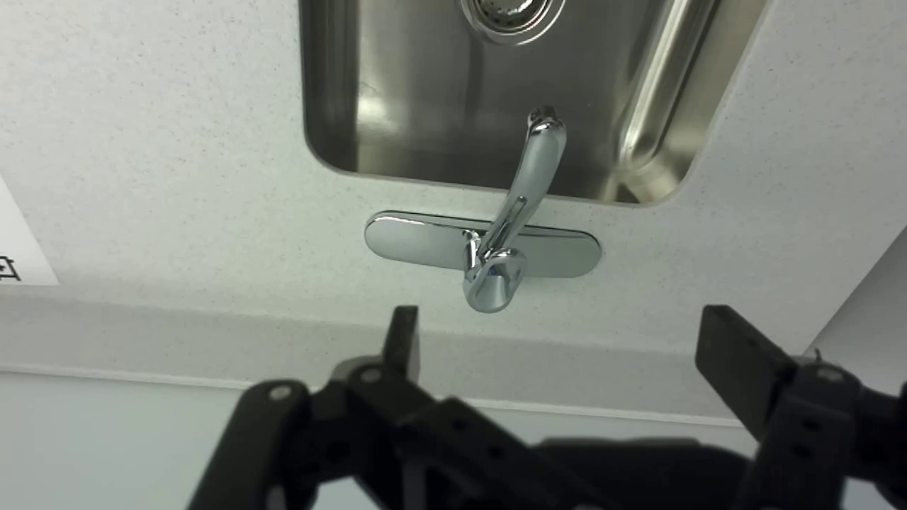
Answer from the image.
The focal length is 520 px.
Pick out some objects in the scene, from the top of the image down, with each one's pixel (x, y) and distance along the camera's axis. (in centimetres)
- stainless steel sink: [441, 91]; 62.8 cm
- chrome faucet: [494, 270]; 49.0 cm

